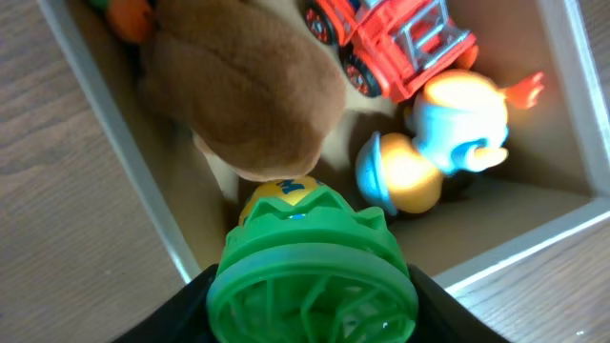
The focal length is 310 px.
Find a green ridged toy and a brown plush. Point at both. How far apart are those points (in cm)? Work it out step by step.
Green ridged toy: pixel (310, 272), depth ≈ 6.3 cm
Brown plush: pixel (242, 90), depth ≈ 14.6 cm
Offset across the image ≈ 6.6 cm
Depth offset = 14.6 - 6.3 = 8.3 cm
Straight-line distance = √(offset across the image² + depth offset²) = √(6.6² + 8.3²) = 10.6 cm
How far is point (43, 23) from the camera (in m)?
0.197
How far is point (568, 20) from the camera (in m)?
0.134
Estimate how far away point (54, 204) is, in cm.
21.1
